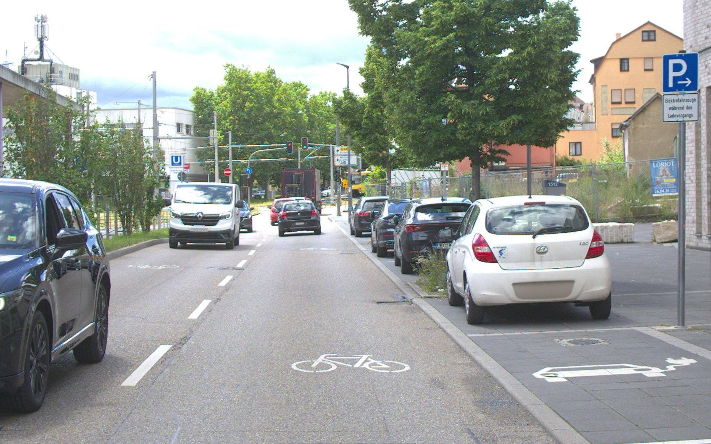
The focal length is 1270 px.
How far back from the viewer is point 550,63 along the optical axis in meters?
19.1

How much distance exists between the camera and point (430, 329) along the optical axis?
14.9 metres

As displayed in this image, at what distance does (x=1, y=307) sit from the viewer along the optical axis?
28.1 ft

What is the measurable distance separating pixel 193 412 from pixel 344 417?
1.09m

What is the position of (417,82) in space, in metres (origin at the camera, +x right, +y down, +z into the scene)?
(1.04, -2.17, 20.59)

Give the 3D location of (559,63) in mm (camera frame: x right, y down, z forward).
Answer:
(3103, -2297, 19084)

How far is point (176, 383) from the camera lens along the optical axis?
1061cm

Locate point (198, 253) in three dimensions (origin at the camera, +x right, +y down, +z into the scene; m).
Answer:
(-3.95, 0.92, 32.40)

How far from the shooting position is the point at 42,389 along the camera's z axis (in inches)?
355

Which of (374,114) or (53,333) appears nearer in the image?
(53,333)

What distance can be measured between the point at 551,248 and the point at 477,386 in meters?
4.37

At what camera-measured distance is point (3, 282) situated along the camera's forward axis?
870cm

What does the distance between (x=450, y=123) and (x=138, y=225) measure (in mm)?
23595

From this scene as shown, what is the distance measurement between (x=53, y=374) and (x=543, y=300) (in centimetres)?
691

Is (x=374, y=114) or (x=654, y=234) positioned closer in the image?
(x=654, y=234)

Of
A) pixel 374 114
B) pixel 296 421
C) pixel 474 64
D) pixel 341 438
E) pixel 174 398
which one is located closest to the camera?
pixel 341 438

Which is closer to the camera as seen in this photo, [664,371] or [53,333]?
[53,333]

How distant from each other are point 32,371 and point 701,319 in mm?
8836

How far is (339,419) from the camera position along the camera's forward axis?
8910 mm

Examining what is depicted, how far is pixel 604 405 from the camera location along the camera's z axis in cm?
941

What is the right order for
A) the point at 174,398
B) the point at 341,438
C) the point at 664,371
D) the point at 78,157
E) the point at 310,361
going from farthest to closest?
the point at 78,157 → the point at 310,361 → the point at 664,371 → the point at 174,398 → the point at 341,438

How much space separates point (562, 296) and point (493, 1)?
230 inches

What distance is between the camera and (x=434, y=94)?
20113mm
